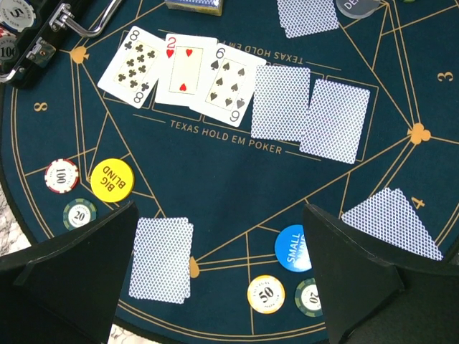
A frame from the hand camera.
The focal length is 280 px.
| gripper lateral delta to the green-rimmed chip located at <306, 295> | right: 0.087 meters |
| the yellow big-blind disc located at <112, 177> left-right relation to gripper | left |
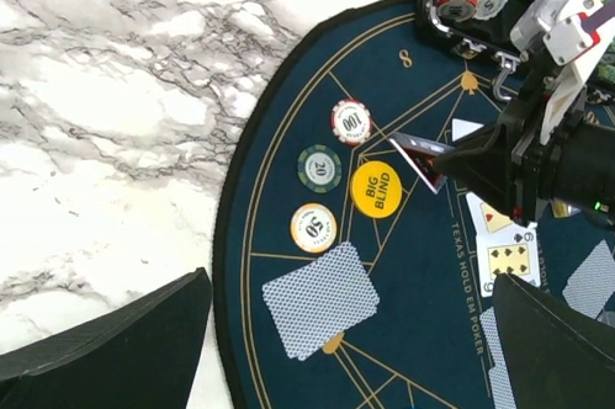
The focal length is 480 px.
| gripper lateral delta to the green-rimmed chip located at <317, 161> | left: 0.039 meters |
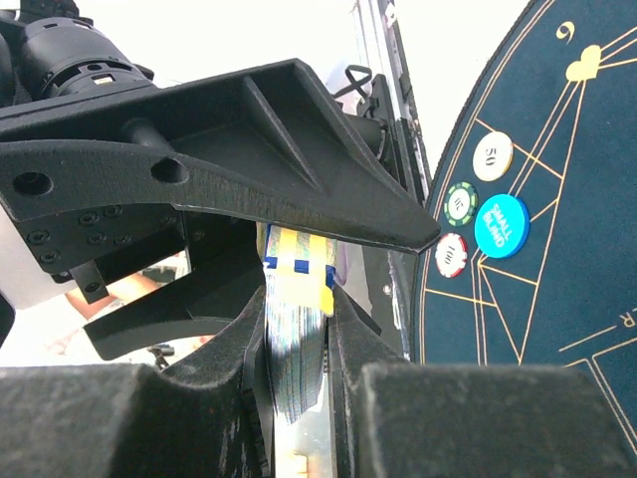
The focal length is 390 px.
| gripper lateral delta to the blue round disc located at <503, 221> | right: 0.148 meters |
